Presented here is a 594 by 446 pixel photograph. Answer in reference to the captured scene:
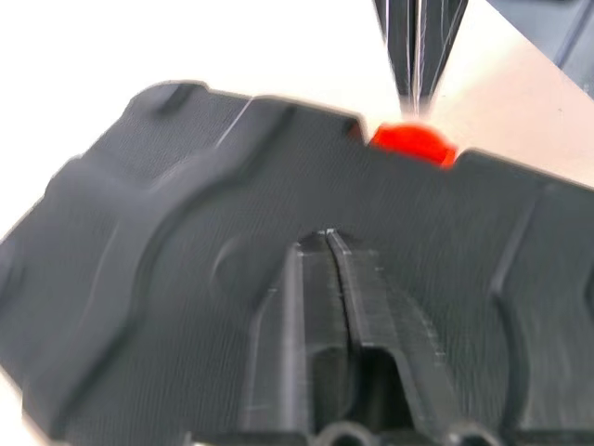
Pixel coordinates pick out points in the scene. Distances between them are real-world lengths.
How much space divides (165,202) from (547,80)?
204mm

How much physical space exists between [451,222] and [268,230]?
5.3 centimetres

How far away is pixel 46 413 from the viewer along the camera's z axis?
0.324 ft

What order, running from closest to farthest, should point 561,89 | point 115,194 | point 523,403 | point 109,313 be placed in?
1. point 523,403
2. point 109,313
3. point 115,194
4. point 561,89

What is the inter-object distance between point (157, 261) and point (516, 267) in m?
0.101

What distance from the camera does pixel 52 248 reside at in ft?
0.431

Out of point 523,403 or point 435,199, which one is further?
point 435,199

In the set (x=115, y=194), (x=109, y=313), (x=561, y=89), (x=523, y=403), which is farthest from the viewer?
(x=561, y=89)

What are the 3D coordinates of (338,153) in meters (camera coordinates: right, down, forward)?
(0.014, -0.024, 0.123)

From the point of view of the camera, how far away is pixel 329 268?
2.82 inches

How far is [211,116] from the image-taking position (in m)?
0.146

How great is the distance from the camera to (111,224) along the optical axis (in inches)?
5.03

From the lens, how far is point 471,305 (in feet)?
0.301

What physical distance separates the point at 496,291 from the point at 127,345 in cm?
10.0

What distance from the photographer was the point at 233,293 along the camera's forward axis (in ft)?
0.329

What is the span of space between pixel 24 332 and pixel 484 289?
5.43 inches

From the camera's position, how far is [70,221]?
136 mm

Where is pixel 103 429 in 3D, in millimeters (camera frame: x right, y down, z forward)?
(-50, 53, 94)

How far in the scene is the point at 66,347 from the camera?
0.107 meters

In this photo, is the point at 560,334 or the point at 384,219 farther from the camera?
the point at 384,219

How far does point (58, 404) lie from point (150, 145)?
9.5cm

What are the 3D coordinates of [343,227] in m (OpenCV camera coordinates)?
(0.014, 0.001, 0.108)

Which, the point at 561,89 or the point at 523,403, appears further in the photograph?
the point at 561,89
